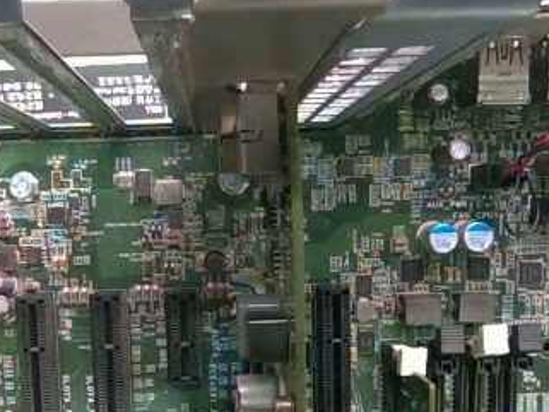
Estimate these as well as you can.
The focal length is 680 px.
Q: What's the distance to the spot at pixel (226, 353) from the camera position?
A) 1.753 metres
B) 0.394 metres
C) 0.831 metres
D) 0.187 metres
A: D
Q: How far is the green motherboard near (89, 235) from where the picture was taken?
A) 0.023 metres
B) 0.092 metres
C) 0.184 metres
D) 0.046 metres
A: C
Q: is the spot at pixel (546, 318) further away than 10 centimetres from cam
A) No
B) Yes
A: B
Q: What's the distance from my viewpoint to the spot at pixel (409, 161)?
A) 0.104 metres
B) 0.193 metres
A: B
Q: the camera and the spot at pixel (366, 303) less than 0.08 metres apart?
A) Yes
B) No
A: B
